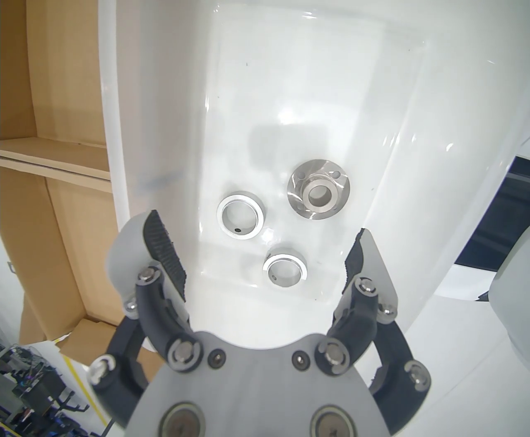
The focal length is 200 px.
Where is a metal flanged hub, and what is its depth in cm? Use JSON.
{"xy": [319, 186], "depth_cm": 16.5}
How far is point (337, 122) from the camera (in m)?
0.165
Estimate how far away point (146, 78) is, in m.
0.111
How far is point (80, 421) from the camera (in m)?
2.911
